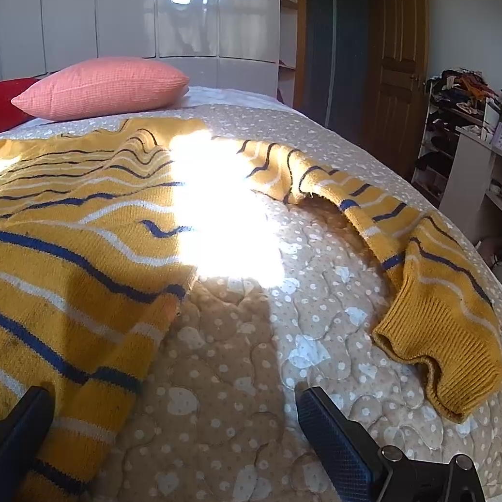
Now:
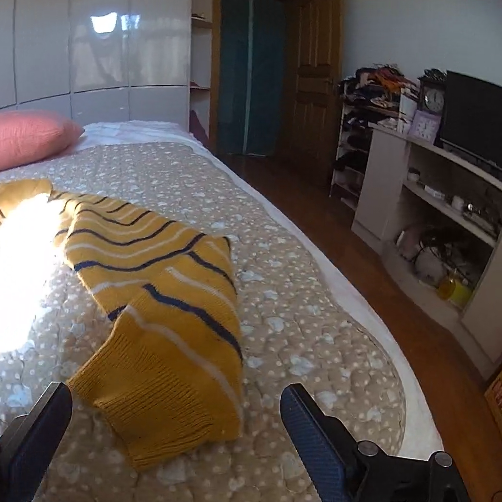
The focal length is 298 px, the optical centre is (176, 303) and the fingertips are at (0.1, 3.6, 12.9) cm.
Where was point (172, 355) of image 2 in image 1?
[461, 311]
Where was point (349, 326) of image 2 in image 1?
out of view
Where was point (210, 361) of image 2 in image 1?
[486, 320]
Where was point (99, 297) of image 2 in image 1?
[373, 240]
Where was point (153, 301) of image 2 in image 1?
[420, 255]
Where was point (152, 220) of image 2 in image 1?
[347, 179]
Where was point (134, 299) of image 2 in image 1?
[411, 249]
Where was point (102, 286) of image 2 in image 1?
[374, 230]
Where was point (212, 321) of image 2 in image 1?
[476, 284]
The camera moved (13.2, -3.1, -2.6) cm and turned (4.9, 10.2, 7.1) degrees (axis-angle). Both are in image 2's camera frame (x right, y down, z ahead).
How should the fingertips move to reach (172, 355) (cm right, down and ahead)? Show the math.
Same point in image 1: (461, 311)
Lens distortion: too large to triangulate
Depth by eye ≈ 14.9 cm
Right of the camera = (x − centre x) × depth ÷ focal length = (172 − 176) × 14.9 ÷ 298 = -0.2 cm
Down from the camera = (y − centre y) × depth ÷ focal length = (355 − 303) × 14.9 ÷ 298 = 2.6 cm
Offset = (right, down, depth) − fingertips = (-0.2, 2.6, 14.9) − (0.1, 3.6, 12.9) = (-0.3, -1.0, 2.0) cm
Between the fingers? no
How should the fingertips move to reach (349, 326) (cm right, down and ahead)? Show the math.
Same point in image 1: out of view, so can't triangulate
Depth by eye ≈ 19.6 cm
Right of the camera ≈ 13.0 cm
Down from the camera ≈ 1.7 cm
Offset = (right, down, depth) − fingertips = (13.0, 1.7, 19.6) − (0.1, 3.6, 12.9) = (12.9, -1.9, 6.7) cm
Between the fingers? no
